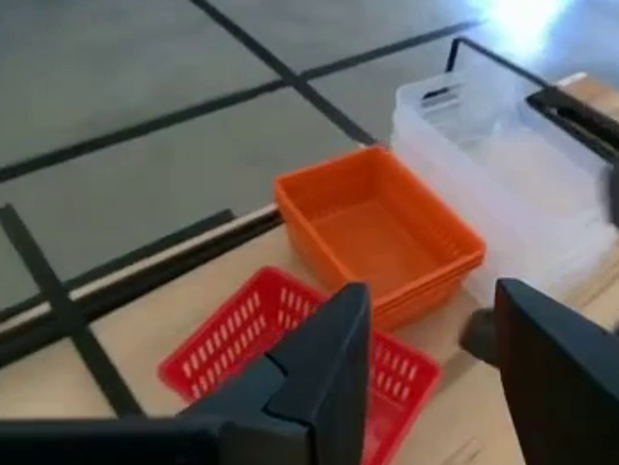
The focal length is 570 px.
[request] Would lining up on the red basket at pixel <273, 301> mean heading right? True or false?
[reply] false
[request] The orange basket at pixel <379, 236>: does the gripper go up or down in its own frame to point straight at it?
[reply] down
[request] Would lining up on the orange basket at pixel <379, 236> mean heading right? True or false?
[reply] false
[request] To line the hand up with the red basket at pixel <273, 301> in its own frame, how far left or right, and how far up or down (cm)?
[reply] 9.5 centimeters left, 16.9 centimeters down
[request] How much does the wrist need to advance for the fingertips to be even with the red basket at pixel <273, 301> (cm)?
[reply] 30.4 centimeters
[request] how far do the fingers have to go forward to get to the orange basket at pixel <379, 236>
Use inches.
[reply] 15.2 inches
